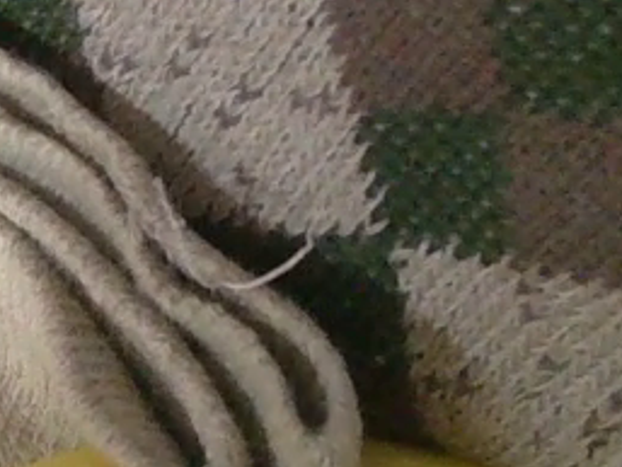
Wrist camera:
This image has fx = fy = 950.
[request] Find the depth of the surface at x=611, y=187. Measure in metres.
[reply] I'd estimate 0.076 m.
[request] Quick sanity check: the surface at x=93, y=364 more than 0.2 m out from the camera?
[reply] No.
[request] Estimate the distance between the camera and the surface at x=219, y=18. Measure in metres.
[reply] The depth is 0.077 m.
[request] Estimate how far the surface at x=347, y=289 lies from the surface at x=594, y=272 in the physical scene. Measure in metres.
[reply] 0.021 m
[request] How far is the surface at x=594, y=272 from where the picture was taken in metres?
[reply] The surface at x=594, y=272 sits about 0.079 m away.
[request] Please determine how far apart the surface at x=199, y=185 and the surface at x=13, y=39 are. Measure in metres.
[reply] 0.022 m
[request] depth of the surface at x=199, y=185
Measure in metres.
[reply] Looks like 0.084 m.
